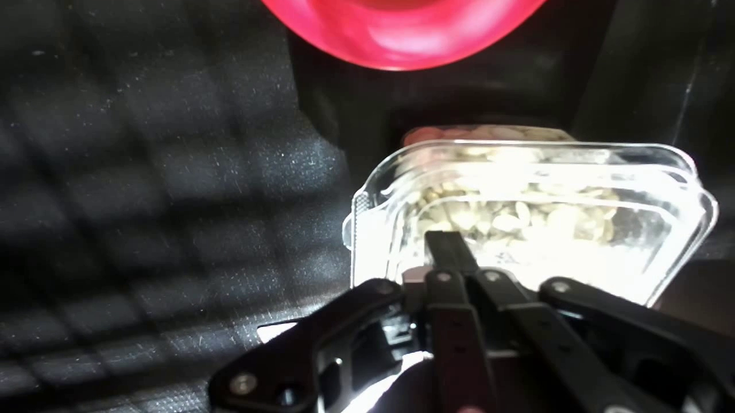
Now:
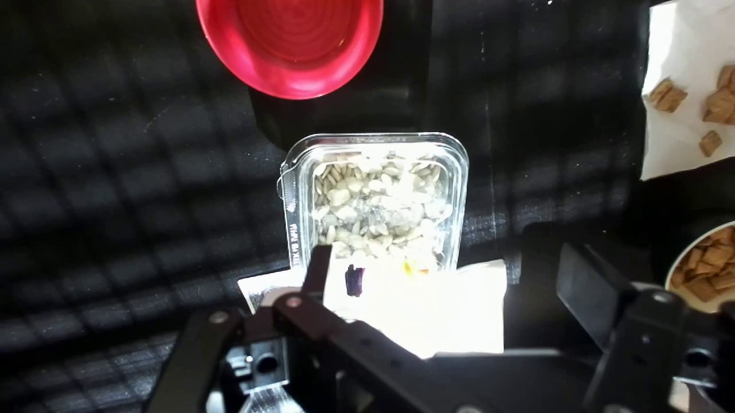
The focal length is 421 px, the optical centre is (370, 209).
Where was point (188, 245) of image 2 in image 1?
[184, 283]
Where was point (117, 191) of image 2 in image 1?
[65, 207]
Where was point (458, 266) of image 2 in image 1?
hidden
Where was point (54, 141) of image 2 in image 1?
out of view
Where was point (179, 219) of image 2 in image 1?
[168, 248]
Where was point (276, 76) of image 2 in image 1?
[351, 20]
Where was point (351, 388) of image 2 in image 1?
on the gripper
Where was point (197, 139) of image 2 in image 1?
[196, 129]
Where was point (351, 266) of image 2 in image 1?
hidden
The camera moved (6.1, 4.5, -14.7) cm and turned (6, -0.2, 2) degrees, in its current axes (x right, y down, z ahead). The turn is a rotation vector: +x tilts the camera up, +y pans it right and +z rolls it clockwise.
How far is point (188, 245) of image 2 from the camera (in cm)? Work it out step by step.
In image 1: (184, 283)
Lens distortion: small
Without the rotation = (184, 283) rotated by (-6, 0.2, -2) degrees = (185, 336)
Parallax in y = 336 - 245 = 91 px
Pixels from centre = 336 - 209 = 127 px
Depth = (focal length * move down - pixels from centre * move ahead) / parallax = (421 * 4.5 - 127 * (-14.7)) / 91 = (1894.5 - (-1866.9)) / 91 = 3761.4 / 91 = 41.3 cm
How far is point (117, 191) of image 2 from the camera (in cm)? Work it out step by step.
In image 1: (65, 207)
Lens distortion: small
Without the rotation = (65, 207) rotated by (-6, 0.2, -2) degrees = (66, 262)
Parallax in y = 262 - 191 = 71 px
Pixels from centre = 262 - 209 = 53 px
Depth = (focal length * move down - pixels from centre * move ahead) / parallax = (421 * 4.5 - 53 * (-14.7)) / 71 = (1894.5 - (-779.1)) / 71 = 2673.6 / 71 = 37.7 cm
